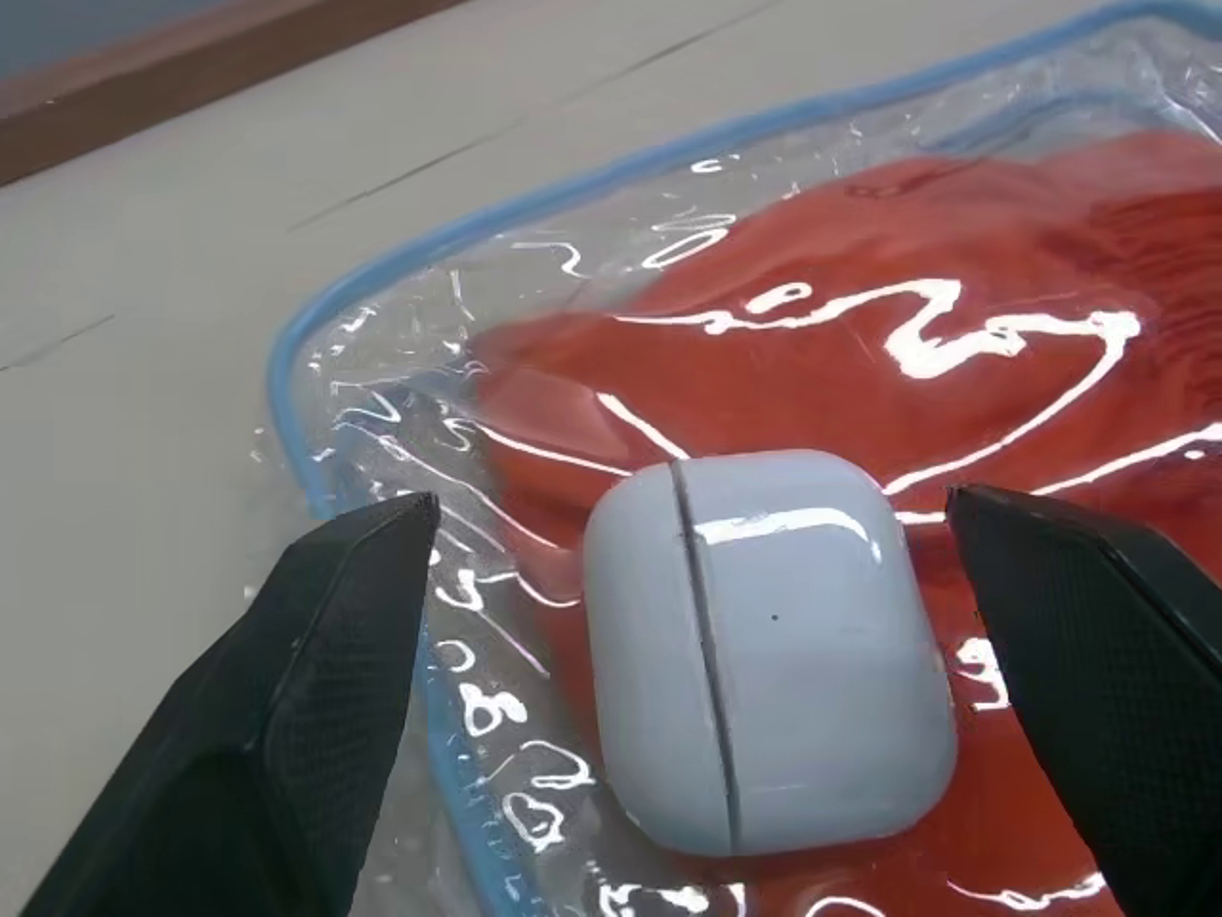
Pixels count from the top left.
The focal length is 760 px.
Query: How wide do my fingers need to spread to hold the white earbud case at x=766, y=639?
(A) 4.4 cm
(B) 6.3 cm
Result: A
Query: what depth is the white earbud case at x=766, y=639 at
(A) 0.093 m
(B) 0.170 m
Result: A
